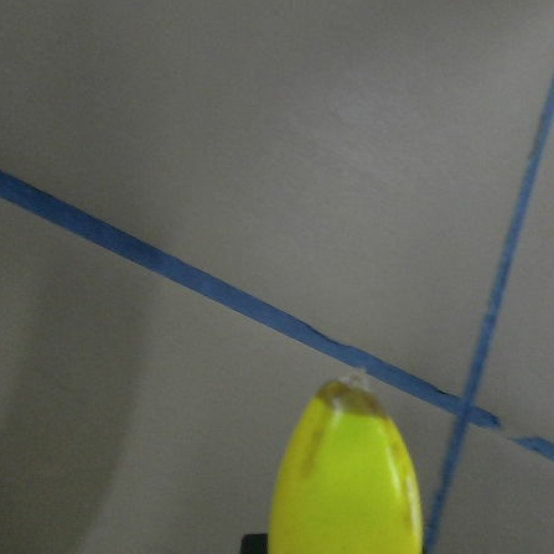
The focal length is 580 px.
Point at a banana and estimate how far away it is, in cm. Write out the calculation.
Location: (347, 498)
Edges: (281, 464), (412, 464)
Size in pixels = 412 - 281 = 131 px
Physical size ≈ 3.3 cm
Depth = focal length × physical size / size in pixels = 580 × 3.3 / 131 = 14.6 cm
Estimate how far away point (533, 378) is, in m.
0.360
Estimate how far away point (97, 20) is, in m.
0.252
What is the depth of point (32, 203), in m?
0.238
